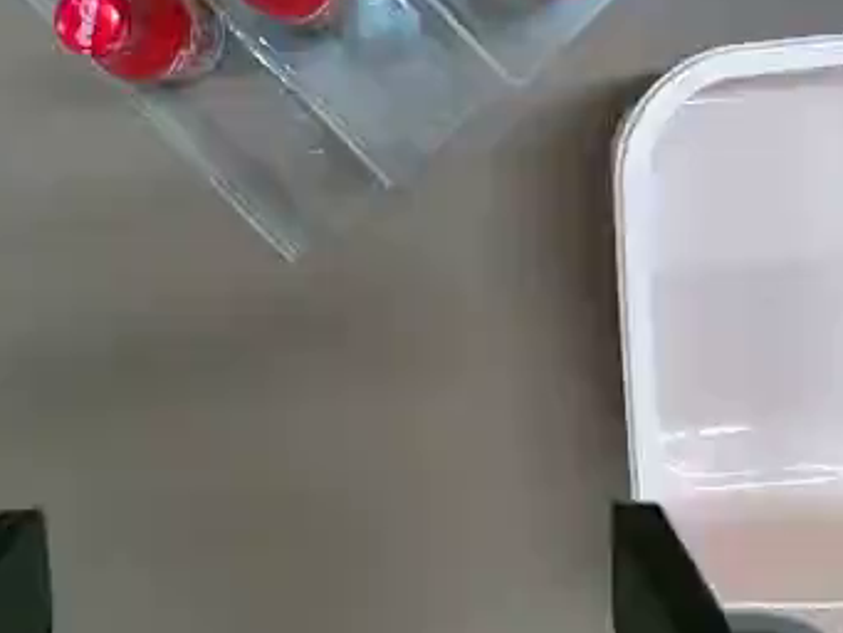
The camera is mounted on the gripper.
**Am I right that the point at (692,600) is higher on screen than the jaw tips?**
No.

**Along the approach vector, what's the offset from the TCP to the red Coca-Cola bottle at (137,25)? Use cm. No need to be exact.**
25 centimetres ahead.

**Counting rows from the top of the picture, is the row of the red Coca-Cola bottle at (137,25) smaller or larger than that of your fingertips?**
The row number is smaller for the red Coca-Cola bottle at (137,25).

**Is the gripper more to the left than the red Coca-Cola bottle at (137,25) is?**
No

